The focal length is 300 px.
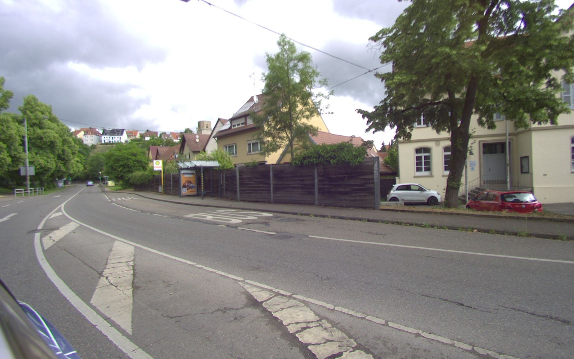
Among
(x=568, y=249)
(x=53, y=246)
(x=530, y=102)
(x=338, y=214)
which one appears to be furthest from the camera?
(x=530, y=102)

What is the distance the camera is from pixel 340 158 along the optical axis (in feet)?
41.4

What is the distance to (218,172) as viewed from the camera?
2269cm

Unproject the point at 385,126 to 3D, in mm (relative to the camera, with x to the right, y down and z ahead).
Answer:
(5119, -2496, 14820)

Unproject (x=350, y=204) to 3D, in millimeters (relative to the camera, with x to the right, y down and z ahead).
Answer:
(2893, 1054, 12623)

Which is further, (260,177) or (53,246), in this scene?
(260,177)

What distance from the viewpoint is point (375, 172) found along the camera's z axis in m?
11.9

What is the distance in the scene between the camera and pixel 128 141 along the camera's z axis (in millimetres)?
48092

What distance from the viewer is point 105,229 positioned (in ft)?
32.9

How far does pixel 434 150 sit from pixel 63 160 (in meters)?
63.0

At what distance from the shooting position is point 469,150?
1188 cm

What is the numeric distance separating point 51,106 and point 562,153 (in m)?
73.2

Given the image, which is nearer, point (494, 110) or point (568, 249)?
point (568, 249)

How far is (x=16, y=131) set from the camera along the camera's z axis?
33.2 m

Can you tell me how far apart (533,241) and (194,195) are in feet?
75.7

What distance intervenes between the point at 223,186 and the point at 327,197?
391 inches

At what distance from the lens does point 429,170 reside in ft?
85.9

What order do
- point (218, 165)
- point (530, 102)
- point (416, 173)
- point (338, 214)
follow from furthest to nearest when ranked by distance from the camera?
point (416, 173) → point (218, 165) → point (530, 102) → point (338, 214)

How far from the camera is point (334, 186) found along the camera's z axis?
13.2 m

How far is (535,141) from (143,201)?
90.9ft

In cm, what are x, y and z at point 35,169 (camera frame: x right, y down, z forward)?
(-3706, -134, 4480)

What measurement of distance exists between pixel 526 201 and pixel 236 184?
46.5 ft

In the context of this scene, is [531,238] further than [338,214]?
No
